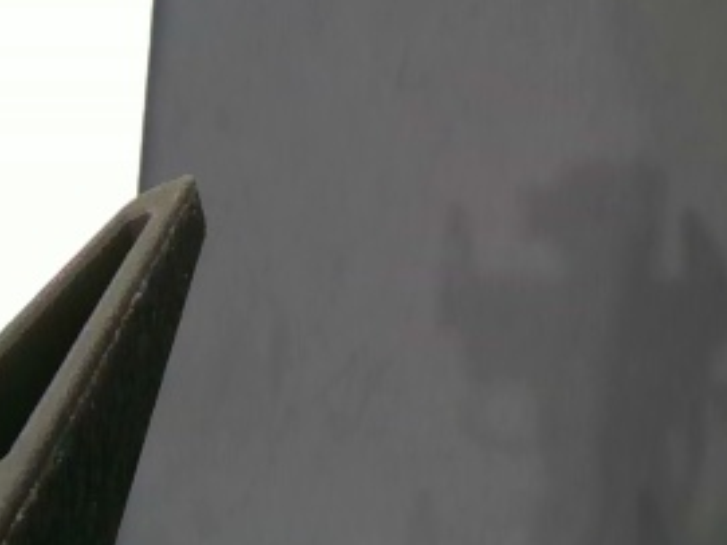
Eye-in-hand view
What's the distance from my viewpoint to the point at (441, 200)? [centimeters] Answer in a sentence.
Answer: The z-distance from the camera to the point at (441, 200) is 40.6 cm.
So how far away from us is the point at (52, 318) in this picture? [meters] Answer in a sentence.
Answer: Measured from the camera, the point at (52, 318) is 0.099 m away.
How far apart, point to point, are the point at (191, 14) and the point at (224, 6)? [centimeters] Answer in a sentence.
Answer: The segment joining the point at (191, 14) and the point at (224, 6) has a length of 1.7 cm.
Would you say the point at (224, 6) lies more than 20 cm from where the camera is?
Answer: yep
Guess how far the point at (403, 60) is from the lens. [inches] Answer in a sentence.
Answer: Along the camera's viewing axis, the point at (403, 60) is 15.8 in out.
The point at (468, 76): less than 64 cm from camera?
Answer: yep
